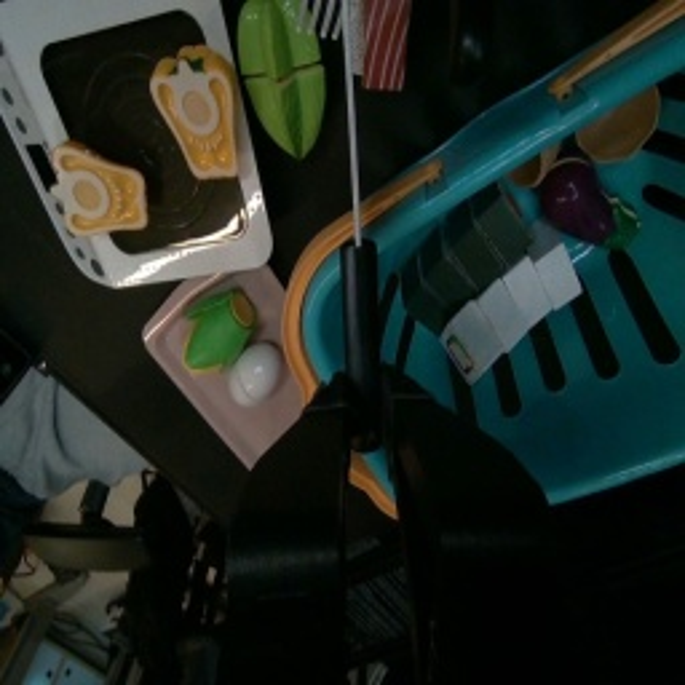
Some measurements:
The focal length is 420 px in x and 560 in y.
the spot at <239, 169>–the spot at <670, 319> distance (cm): 30.0
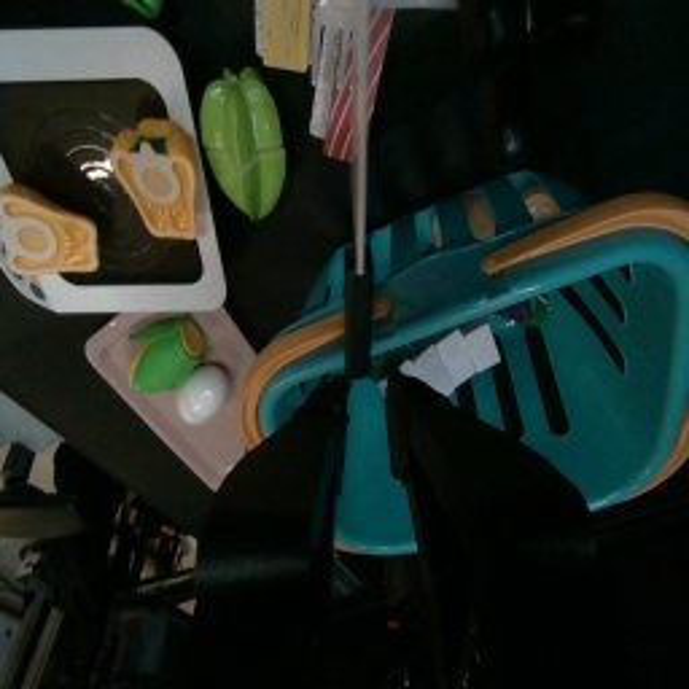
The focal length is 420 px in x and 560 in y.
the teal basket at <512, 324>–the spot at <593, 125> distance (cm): 13.2
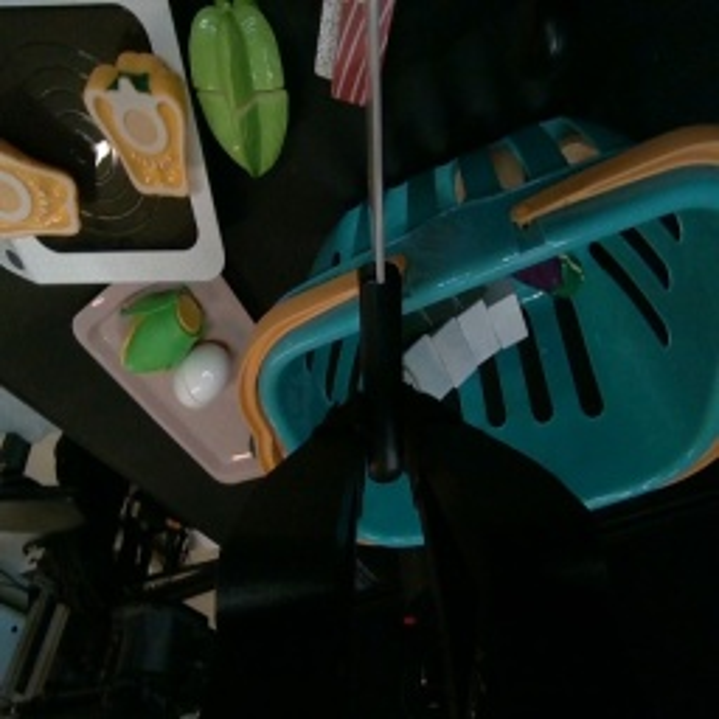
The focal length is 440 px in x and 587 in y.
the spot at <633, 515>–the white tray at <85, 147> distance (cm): 64.6
